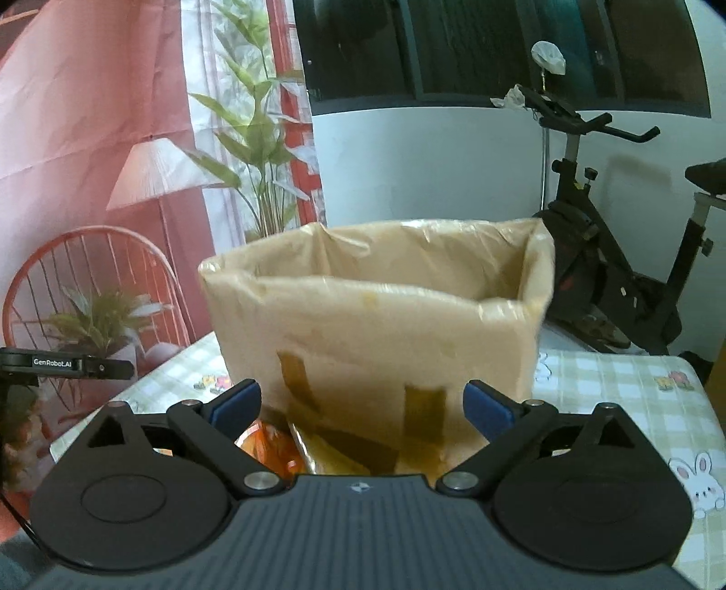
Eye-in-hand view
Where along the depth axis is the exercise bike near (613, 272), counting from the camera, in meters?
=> 0.851 m.
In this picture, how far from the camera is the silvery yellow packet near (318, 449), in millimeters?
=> 266 mm.
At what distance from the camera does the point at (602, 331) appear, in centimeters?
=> 116.6 cm.
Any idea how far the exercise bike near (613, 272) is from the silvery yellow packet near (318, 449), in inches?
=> 41.1 in.
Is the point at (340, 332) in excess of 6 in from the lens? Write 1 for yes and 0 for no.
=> 1
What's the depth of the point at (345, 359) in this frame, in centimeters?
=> 22.3 cm.
